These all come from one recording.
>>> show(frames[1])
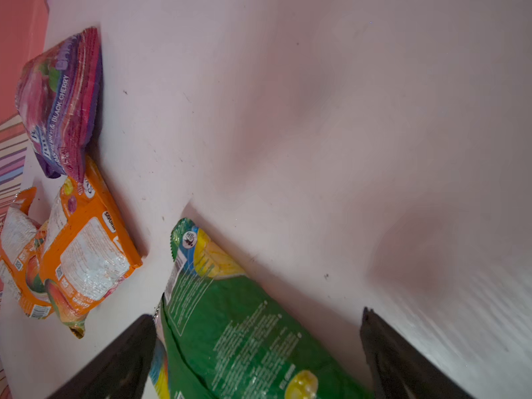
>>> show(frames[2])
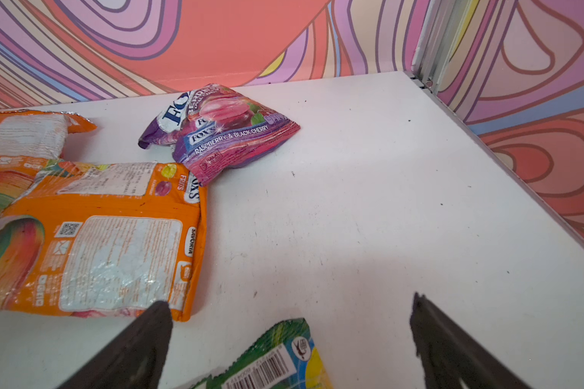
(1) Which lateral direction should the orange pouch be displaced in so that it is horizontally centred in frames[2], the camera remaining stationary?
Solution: Right.
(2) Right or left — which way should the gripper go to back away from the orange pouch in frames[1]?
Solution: Right.
